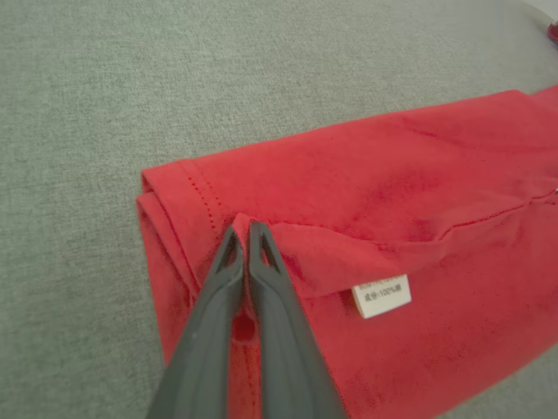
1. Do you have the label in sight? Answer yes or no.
yes
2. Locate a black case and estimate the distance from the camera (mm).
can't see any black case
